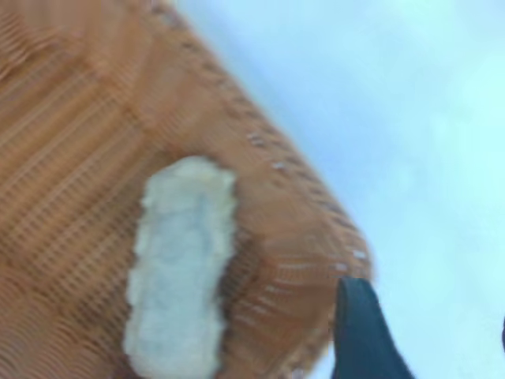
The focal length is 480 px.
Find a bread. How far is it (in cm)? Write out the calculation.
Location: (182, 261)
Opposite edges: (135, 263), (222, 274)
Span in pixels = sqrt((222 - 135)^2 + (274 - 263)^2) = 88 px
Real span ≈ 5.7 cm
Depth = focal length * real span / span in pixels = 480 * 5.7 / 88 = 31.1 cm
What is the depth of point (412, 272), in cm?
42.3
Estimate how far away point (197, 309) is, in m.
0.300
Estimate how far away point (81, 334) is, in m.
0.327
